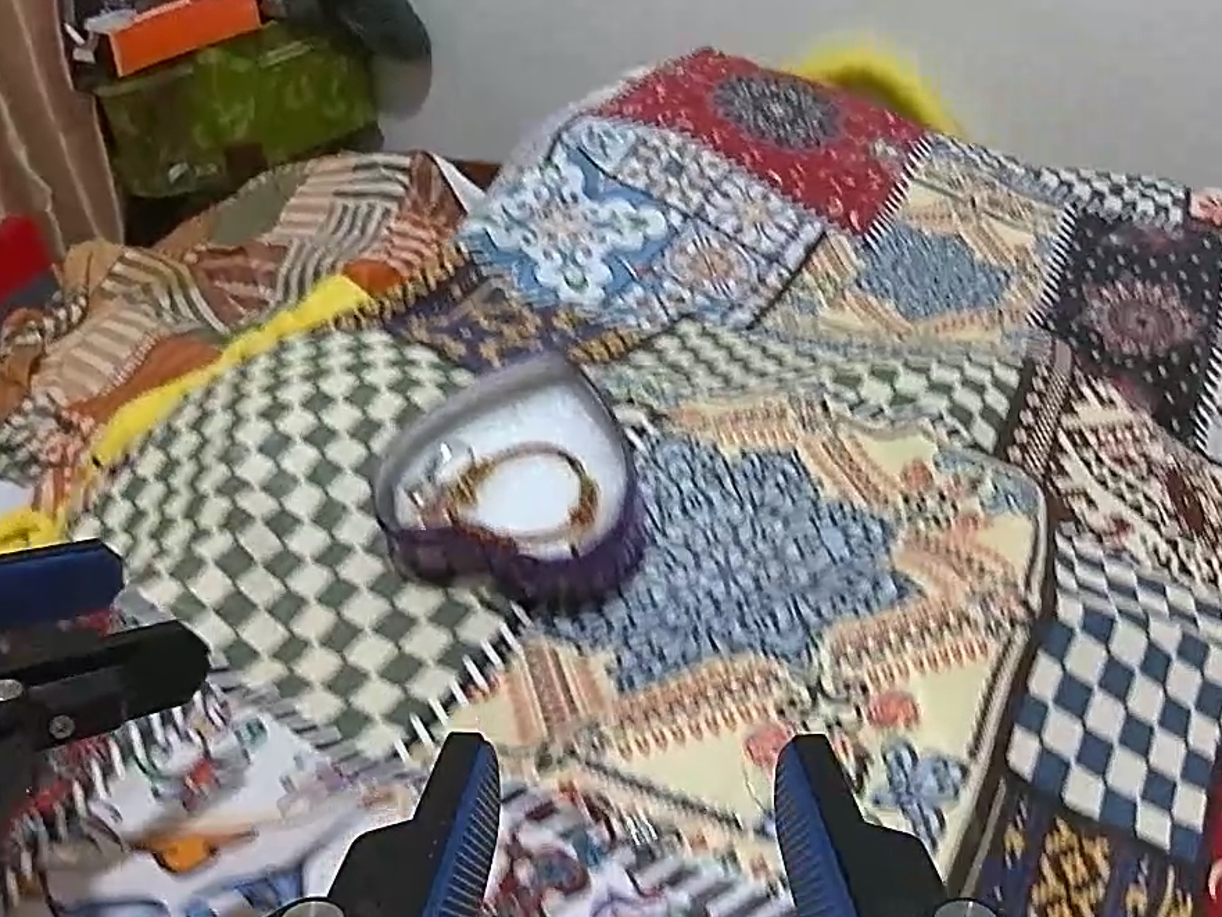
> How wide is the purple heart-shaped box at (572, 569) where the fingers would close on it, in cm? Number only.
9.8
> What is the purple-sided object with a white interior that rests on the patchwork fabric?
It is a heart-shaped box.
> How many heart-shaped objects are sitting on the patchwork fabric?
There is one heart-shaped object on the fabric.
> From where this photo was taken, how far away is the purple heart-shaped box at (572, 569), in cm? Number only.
29.7
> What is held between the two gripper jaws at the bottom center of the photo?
Nothing; they are open and empty.
